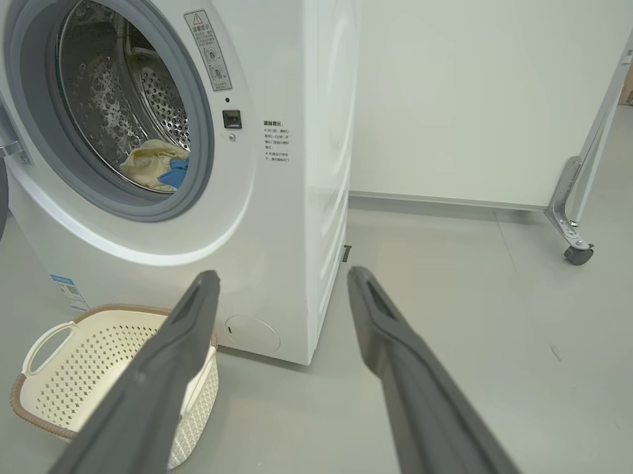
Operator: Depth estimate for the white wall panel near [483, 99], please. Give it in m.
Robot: 0.911
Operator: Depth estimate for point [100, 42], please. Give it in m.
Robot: 0.569
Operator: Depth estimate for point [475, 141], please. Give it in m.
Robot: 0.976
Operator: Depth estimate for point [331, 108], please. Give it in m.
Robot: 0.470
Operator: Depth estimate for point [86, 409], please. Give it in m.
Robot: 0.538
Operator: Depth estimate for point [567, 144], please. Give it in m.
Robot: 0.953
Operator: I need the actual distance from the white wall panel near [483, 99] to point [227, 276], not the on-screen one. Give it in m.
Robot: 0.830
